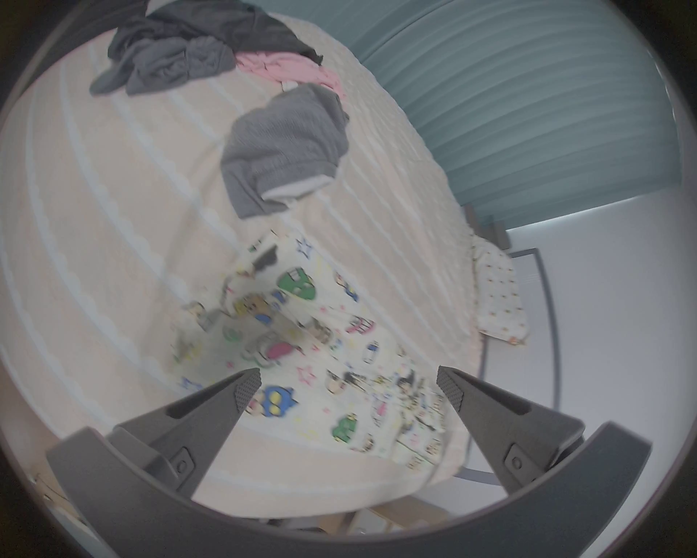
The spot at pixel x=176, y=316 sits 5 inches from the camera.
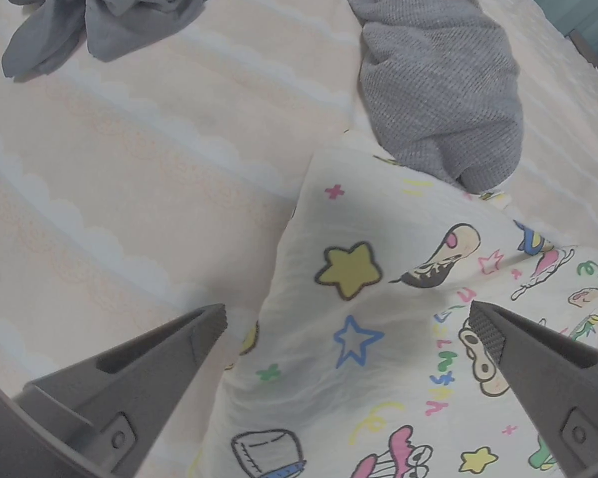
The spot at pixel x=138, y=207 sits 5 inches from the camera.
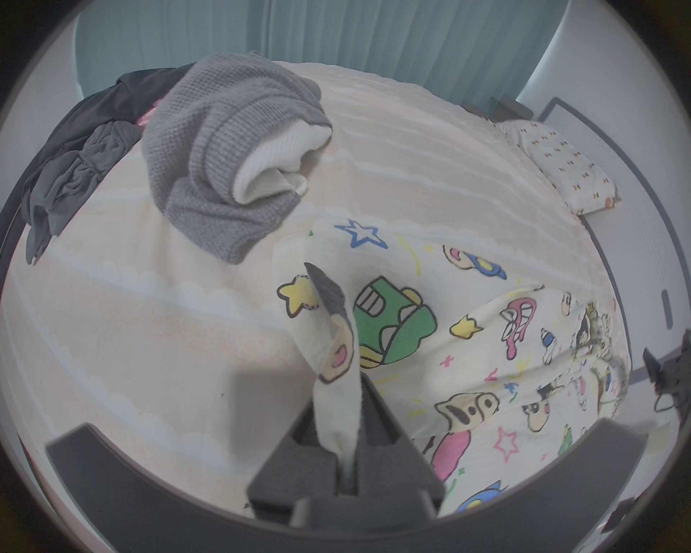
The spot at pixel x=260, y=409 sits 3 inches from the camera.
